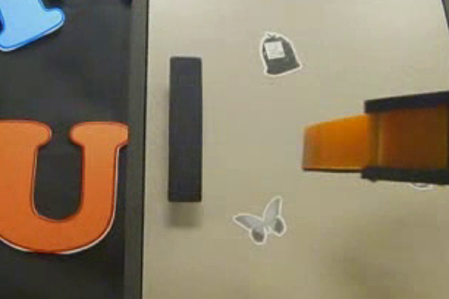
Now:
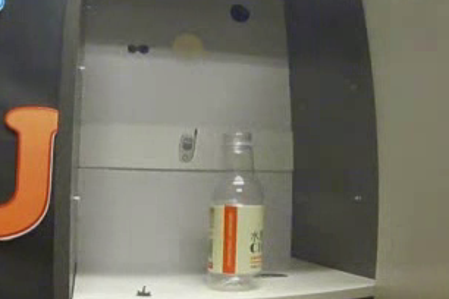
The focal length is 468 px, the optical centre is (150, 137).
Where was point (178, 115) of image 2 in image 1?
hidden
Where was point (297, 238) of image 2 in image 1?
hidden
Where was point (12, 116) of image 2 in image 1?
[76, 131]
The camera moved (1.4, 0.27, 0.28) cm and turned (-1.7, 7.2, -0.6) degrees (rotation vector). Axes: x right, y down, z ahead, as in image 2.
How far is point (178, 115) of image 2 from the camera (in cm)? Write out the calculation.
Match in image 1: hidden, so can't triangulate
Depth ≈ 70.1 cm
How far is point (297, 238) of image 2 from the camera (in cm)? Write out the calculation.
Match in image 1: hidden, so can't triangulate
Depth ≈ 68.5 cm
